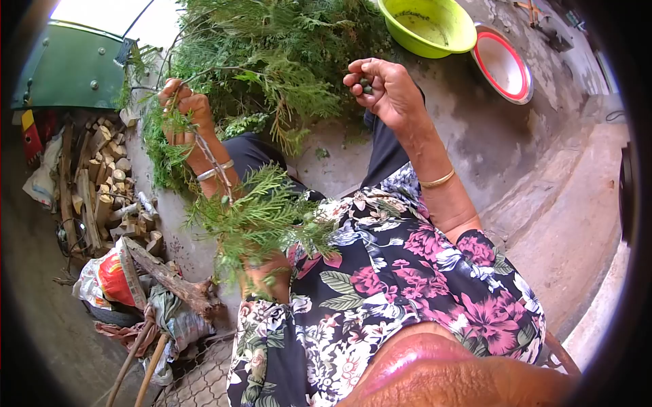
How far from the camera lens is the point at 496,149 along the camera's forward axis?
0.706 metres

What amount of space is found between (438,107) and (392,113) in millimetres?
731

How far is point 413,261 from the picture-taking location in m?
0.212

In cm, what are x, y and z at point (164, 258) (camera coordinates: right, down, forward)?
(-103.4, 42.7, 108.8)

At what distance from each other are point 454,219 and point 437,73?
808mm

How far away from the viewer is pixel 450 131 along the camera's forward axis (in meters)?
0.754

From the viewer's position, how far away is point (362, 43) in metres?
0.708

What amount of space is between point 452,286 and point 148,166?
1.578m

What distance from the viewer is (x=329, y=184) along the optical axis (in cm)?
86.4

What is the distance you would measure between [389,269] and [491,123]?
99.3cm

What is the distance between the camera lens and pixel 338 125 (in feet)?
2.741

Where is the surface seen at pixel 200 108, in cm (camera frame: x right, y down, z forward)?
(-14.6, -10.8, 21.7)

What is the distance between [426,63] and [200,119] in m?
0.961

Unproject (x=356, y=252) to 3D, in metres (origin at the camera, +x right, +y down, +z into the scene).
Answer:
(0.050, 0.073, 0.255)

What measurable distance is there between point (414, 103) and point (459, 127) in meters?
0.779

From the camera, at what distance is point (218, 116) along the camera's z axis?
78.2 cm

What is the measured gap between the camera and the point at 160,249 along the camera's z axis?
1.069 metres

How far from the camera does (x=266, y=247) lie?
197 mm
